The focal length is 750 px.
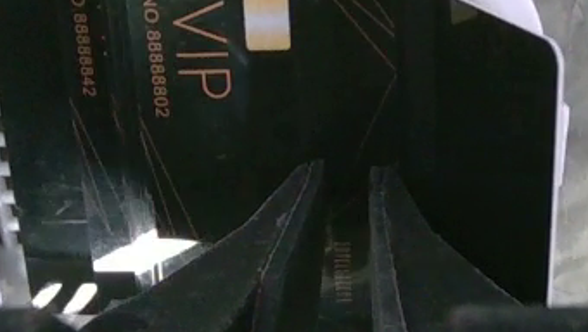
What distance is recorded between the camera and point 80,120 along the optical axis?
16.5 centimetres

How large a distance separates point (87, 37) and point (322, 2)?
0.163 ft

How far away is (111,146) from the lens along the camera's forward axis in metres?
0.17

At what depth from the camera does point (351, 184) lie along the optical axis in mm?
159

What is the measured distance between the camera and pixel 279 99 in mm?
154

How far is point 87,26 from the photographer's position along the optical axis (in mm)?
156

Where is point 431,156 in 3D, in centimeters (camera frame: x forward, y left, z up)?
(15.3, -2.8, 0.2)

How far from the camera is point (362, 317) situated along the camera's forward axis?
0.17 m

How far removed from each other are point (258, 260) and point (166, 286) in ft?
0.04

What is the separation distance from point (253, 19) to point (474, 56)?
44mm

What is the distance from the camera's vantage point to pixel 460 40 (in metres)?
0.14

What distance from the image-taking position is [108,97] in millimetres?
162

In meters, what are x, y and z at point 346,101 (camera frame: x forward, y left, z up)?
(0.152, -0.011, 0.013)

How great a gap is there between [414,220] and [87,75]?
83 millimetres

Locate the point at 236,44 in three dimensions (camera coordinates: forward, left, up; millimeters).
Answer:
(151, 11, 25)

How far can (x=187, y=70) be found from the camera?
155 millimetres
